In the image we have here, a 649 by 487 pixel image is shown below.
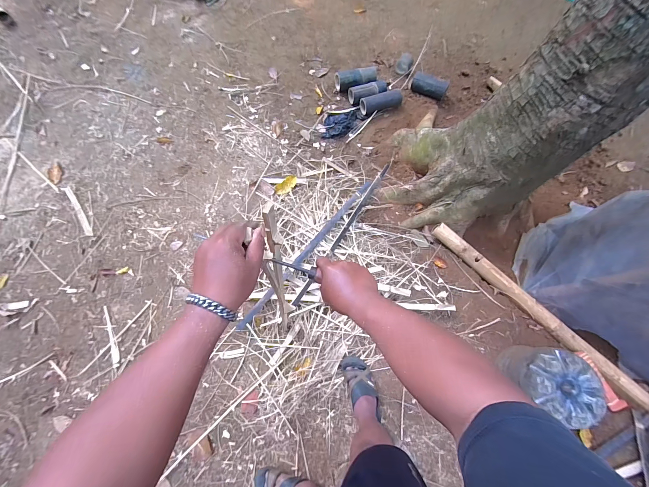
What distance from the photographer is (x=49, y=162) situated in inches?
57.47

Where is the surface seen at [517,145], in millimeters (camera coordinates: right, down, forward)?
(670, -341, 959)

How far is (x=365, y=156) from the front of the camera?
1.574m

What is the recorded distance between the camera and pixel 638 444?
102.0 centimetres

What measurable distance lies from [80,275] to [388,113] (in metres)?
1.849

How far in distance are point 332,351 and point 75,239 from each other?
132.2 cm

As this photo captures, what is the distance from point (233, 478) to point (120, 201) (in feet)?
4.394

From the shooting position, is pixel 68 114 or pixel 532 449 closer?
pixel 532 449

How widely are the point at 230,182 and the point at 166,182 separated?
328 mm

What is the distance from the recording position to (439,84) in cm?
167.1

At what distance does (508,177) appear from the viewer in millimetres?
1047

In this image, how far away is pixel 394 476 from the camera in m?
0.555

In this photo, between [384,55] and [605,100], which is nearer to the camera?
[605,100]

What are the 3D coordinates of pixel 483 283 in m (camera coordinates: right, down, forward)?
(0.721, 0.180, 1.248)

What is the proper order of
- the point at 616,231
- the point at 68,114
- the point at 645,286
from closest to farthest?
the point at 645,286
the point at 616,231
the point at 68,114

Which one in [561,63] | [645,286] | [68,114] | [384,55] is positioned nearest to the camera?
[561,63]

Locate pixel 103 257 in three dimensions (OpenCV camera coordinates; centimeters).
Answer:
(-104.0, 6.4, 130.2)

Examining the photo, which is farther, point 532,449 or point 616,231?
point 616,231

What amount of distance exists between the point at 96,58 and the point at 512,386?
249.0cm

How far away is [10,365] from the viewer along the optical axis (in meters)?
1.149

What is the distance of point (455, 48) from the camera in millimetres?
1880

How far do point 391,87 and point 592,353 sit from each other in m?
1.741

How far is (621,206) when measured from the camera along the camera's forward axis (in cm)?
113.0
